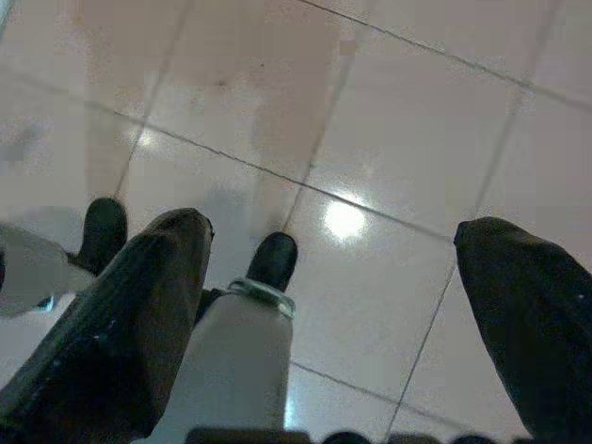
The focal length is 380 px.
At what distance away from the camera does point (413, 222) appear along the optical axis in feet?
2.112

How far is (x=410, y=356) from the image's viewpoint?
2.130 feet

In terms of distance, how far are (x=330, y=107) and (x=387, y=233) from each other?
23.2cm

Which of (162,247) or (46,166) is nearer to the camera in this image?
(162,247)

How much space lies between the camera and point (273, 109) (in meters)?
0.639

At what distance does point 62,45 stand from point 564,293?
78.8cm

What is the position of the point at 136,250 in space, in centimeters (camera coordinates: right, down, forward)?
(-3.0, 0.5, 7.1)

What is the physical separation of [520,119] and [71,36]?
0.769 metres

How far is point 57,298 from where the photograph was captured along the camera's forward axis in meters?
0.487

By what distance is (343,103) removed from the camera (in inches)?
25.11

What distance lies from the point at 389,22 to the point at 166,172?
1.478ft

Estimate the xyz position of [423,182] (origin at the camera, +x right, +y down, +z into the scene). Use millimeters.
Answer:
(213, -66, 641)

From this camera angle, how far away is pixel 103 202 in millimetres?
650

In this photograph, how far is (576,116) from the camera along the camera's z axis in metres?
0.636

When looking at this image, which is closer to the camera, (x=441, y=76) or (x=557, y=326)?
(x=557, y=326)

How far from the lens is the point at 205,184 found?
646 millimetres

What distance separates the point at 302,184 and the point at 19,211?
0.487 meters

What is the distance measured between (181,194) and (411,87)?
0.428 meters

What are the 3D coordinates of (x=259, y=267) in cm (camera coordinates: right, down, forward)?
(-6.0, 7.5, 63.1)

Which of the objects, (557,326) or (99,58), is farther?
(99,58)

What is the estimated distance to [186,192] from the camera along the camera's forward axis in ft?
2.122
